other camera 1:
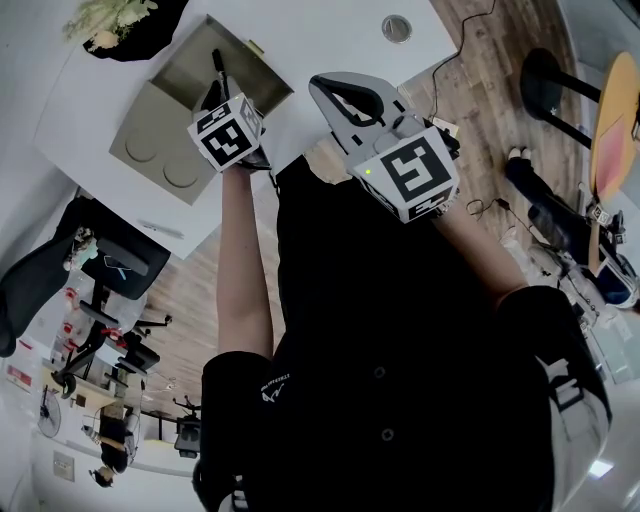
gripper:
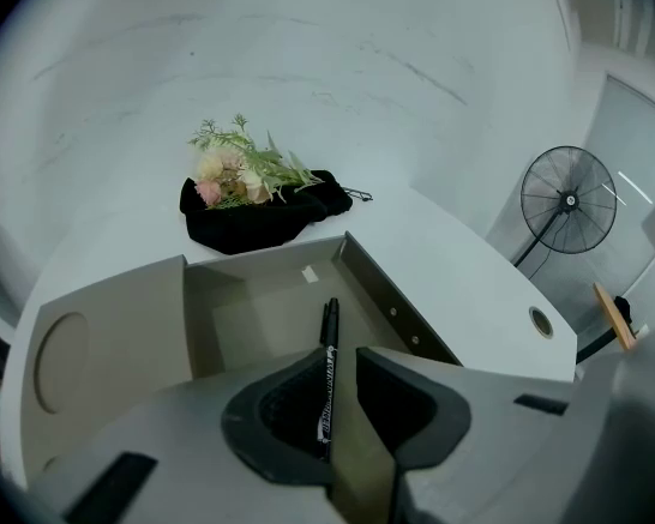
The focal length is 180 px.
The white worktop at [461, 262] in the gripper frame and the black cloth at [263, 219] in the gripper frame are thirty-three centimetres apart.
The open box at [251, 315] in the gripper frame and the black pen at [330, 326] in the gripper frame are seven centimetres apart.
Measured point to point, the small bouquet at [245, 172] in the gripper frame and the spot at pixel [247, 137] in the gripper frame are seven centimetres apart.
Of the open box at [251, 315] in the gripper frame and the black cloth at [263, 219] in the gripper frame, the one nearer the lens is the open box.
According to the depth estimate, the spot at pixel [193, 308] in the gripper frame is fifteen centimetres from the camera.
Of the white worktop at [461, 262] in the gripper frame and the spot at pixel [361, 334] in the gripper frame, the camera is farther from the white worktop at [461, 262] in the gripper frame.
